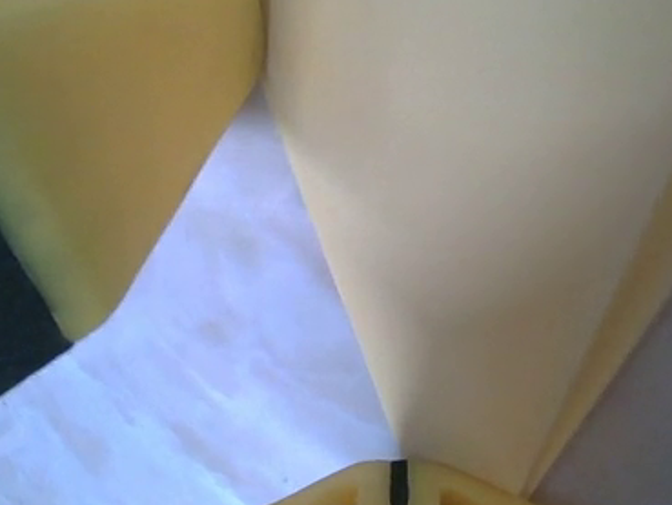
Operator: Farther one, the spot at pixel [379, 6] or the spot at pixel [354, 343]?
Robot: The spot at pixel [354, 343] is further.
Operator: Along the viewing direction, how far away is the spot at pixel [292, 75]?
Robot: About 0.083 m from the camera.
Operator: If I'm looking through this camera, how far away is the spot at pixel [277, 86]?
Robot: Looks like 0.085 m.
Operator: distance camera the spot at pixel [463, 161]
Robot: 0.072 m or so.
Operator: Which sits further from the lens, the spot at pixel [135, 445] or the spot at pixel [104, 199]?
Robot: the spot at pixel [135, 445]
